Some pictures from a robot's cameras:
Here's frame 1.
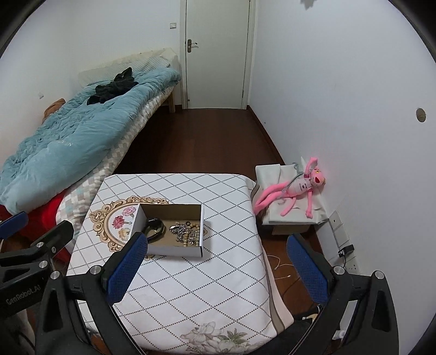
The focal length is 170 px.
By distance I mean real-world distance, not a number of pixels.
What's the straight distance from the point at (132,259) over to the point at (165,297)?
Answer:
33.8 centimeters
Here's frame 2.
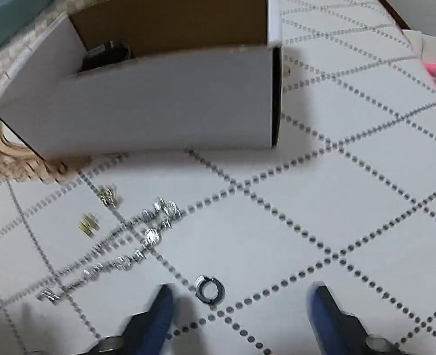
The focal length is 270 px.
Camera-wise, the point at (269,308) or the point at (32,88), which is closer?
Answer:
the point at (269,308)
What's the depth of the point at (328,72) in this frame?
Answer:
19.2 centimeters
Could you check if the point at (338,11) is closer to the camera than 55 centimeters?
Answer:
yes
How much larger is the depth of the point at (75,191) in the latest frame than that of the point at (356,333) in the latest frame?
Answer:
10.9 centimeters
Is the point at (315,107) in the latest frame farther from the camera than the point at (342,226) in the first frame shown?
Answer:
no
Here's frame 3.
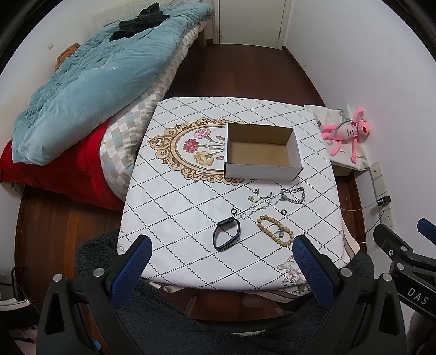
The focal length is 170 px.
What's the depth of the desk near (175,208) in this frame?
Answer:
38.9 centimeters
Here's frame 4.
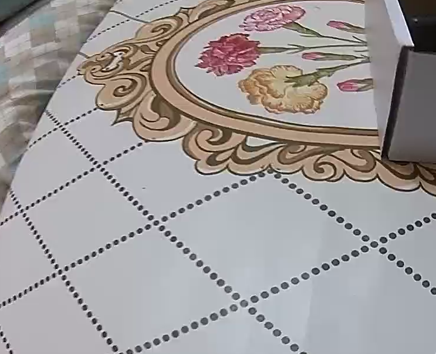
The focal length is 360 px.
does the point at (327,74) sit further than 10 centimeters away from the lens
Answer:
yes
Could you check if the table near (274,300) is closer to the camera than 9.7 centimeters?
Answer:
no
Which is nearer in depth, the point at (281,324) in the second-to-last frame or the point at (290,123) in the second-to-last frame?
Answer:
the point at (281,324) in the second-to-last frame
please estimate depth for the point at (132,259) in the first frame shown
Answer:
8.3 centimeters
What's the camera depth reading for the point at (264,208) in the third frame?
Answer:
38.6 centimeters
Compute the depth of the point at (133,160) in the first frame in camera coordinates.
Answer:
140.1 centimeters
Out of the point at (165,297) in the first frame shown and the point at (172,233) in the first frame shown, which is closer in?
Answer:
the point at (165,297) in the first frame shown
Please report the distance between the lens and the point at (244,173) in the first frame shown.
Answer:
134.0 centimeters
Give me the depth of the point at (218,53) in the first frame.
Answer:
168.2 centimeters
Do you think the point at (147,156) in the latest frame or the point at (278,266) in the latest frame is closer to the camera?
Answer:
the point at (278,266) in the latest frame
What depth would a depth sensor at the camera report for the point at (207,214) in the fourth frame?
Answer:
17.9 centimeters
